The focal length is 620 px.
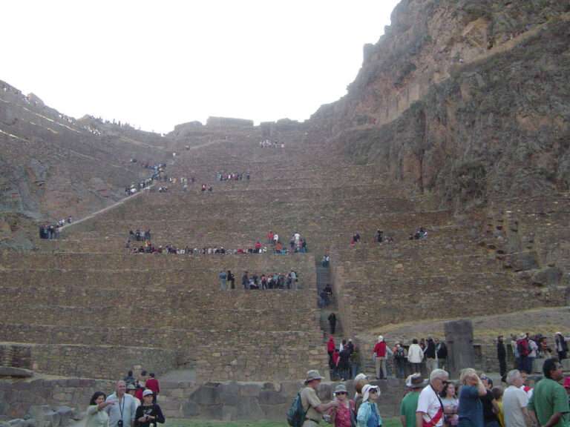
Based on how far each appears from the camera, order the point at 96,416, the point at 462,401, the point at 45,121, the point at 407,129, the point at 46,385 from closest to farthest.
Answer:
the point at 462,401 → the point at 96,416 → the point at 46,385 → the point at 407,129 → the point at 45,121

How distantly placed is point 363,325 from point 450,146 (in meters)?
15.2

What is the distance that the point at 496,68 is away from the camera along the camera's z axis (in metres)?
32.0

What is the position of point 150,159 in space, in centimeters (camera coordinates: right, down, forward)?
(-1126, -456, 5162)

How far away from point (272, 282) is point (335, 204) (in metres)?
10.1

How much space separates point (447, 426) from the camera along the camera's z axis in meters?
7.33

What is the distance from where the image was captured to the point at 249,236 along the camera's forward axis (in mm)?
31547

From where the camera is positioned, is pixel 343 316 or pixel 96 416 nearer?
pixel 96 416

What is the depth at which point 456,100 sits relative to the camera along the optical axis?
3281 cm

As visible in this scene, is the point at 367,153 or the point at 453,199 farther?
the point at 367,153

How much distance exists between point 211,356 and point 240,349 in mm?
910

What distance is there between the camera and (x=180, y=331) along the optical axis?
21469mm

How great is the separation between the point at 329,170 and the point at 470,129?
40.2ft

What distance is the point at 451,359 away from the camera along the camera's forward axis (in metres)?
15.9

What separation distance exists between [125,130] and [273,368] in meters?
43.1

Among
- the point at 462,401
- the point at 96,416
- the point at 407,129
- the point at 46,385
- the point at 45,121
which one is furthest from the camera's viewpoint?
the point at 45,121

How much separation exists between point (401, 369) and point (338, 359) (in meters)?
2.11

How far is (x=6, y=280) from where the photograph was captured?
1061 inches

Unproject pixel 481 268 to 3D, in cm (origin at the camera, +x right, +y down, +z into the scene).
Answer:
(752, 212, 2366)

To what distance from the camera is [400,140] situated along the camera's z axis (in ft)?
123

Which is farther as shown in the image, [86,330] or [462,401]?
[86,330]

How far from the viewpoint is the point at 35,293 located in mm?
25359

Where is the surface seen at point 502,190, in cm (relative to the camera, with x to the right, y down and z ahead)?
(963, -103, 2733)
